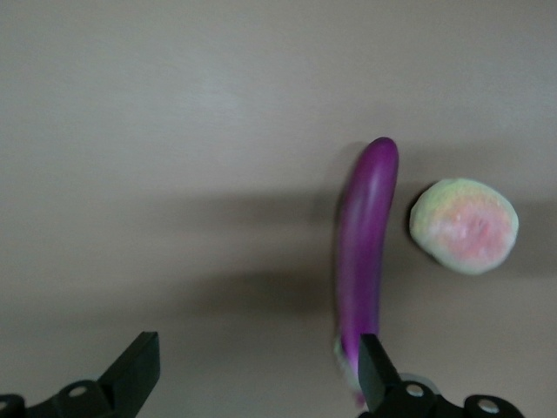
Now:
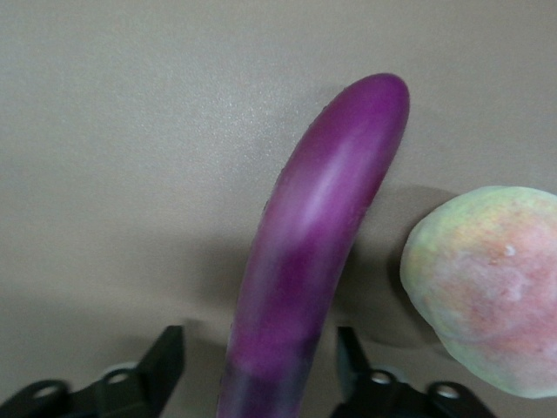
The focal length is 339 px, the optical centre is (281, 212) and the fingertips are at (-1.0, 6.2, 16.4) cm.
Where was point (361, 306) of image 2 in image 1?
[393, 255]
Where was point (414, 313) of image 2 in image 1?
[422, 252]
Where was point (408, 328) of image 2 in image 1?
[420, 258]
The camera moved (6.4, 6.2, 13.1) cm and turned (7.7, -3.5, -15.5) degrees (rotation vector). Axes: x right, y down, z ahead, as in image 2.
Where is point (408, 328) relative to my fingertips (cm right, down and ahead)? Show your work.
Match in image 1: (420, 258)
Lens distortion: small
Corrected for the turn = (420, 258) rotated by (-7.7, 3.5, 15.5) degrees = (425, 348)
Disparity in y = 348 - 328 = 20 px
Pixels from centre = 348 - 212 = 136 px
Depth = (focal length * move down - pixels from centre * move ahead) / disparity = (339 * 6.2 - 136 * 13.1) / 20 = (2101.8 - 1781.6) / 20 = 320.2 / 20 = 16.0 cm
Right of the camera = (x - centre x) * depth / focal length = (408 - 281) * 16.0 / 339 = 6.0 cm
Down from the camera = (y - centre y) * depth / focal length = (328 - 212) * 16.0 / 339 = 5.5 cm
Offset = (right, down, depth) - fingertips = (6.0, 5.5, 16.0) - (-1.0, 6.2, 16.4) = (7.0, -0.7, -0.4) cm
Between the fingers? no
